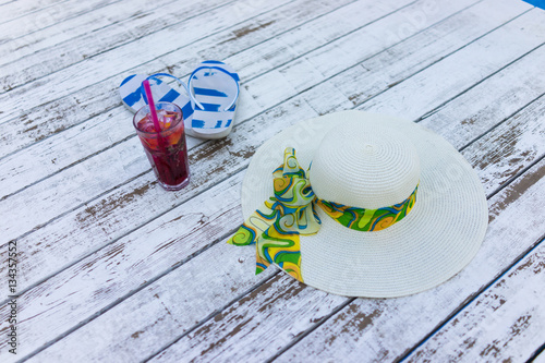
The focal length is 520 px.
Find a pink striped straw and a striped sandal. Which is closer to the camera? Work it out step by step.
Pink striped straw: at (152, 106), depth ≈ 81.6 cm
Striped sandal: at (213, 99), depth ≈ 111.4 cm
Comparison: 81.6 < 111.4
Answer: pink striped straw
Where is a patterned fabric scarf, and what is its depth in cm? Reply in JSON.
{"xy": [303, 217], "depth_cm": 88.8}
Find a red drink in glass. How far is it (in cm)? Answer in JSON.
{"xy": [165, 144], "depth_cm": 86.6}
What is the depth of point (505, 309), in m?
0.82
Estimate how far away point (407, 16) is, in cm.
137.4
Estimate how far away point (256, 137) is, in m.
1.07
